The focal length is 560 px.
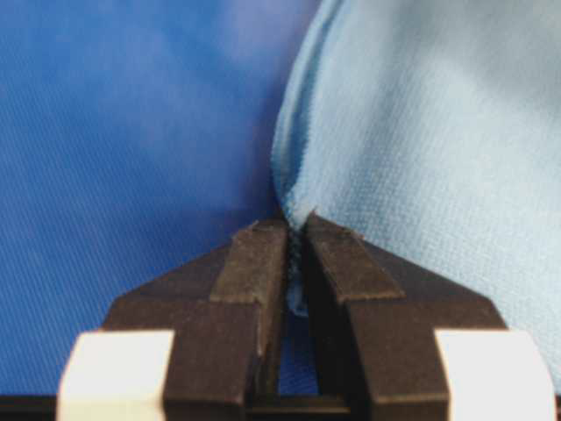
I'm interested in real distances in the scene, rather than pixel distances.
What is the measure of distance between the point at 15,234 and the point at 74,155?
0.029m

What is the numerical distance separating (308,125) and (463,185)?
0.050 meters

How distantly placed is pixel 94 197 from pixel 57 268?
0.023 metres

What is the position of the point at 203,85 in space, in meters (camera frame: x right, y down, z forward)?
(-0.021, -0.039, 0.179)

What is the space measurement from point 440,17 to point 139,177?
10.9 centimetres

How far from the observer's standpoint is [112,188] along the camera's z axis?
0.549ft

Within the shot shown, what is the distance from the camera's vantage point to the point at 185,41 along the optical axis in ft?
0.606

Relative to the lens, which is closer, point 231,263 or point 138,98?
point 231,263

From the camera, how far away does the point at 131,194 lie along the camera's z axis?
0.166m

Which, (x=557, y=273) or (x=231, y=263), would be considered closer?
(x=231, y=263)

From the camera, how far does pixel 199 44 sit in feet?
0.604

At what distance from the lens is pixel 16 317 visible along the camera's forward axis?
0.509 ft

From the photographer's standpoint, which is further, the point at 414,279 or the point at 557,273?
the point at 557,273

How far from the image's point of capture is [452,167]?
0.552ft

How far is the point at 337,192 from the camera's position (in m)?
0.167

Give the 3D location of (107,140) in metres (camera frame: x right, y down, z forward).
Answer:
(-0.051, -0.021, 0.173)

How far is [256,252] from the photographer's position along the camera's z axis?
0.366 ft

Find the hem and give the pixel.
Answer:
(294, 175)
